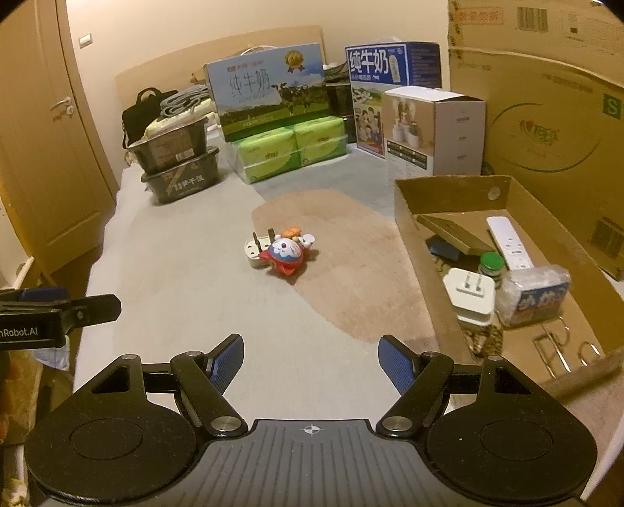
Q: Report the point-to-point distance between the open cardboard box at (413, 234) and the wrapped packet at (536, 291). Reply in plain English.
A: approx 15.6 cm
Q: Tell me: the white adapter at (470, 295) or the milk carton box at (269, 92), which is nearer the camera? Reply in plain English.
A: The white adapter is closest.
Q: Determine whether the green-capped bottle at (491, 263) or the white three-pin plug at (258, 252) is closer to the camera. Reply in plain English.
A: I'd say the green-capped bottle.
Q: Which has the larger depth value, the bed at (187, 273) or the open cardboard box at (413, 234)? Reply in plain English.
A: That would be the bed.
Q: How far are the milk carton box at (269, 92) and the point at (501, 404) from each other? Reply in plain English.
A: Somewhere around 69.7 cm.
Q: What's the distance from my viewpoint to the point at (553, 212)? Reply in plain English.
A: It's 33.9 cm away.
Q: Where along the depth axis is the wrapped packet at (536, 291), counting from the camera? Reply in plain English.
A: Close to 22.4 cm.
